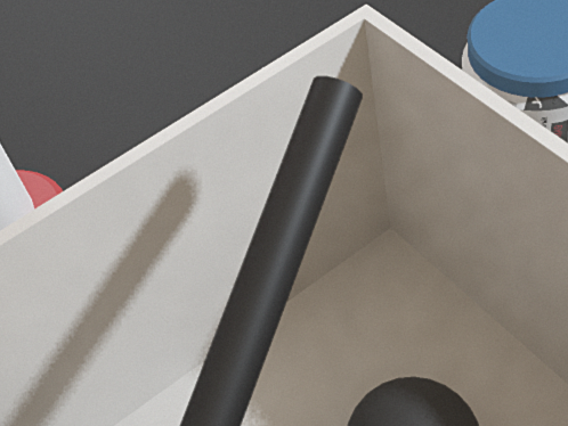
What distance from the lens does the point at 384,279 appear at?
57.5 cm

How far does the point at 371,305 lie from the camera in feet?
1.85

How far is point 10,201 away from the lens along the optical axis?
0.58 meters

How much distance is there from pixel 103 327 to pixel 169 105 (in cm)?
25.5

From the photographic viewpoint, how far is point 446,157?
48.2cm

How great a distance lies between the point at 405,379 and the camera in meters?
0.47

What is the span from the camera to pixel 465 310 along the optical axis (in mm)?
553

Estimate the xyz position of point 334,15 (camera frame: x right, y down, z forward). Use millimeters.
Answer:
(39, -151, 739)

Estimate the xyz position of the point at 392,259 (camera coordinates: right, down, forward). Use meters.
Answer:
(0.065, 0.028, 0.584)

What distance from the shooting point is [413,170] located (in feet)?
1.72

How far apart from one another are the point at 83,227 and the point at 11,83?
13.68 inches

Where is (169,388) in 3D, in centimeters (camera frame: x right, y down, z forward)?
(-6.5, 9.9, 55.3)

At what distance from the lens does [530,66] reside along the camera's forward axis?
20.34 inches

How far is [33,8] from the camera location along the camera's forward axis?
0.81m
